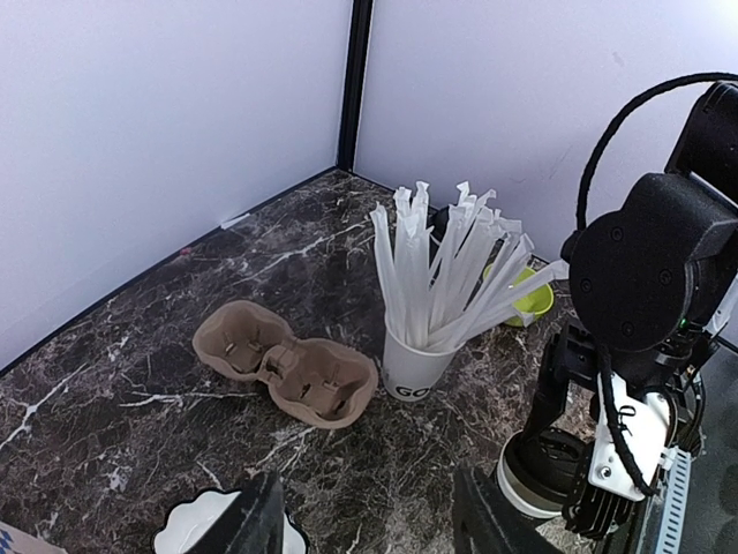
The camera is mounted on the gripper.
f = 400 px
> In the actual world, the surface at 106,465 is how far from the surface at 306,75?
~71.8 cm
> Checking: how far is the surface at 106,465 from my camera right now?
~33.4 cm
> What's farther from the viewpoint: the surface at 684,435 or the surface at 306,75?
the surface at 306,75
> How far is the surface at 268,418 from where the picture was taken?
~41.3 cm
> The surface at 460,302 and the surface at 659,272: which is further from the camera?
the surface at 460,302
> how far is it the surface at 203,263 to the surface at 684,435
~78.7 cm
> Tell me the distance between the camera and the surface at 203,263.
~59.0 cm
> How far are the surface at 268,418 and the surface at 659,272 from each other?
~39.6 cm
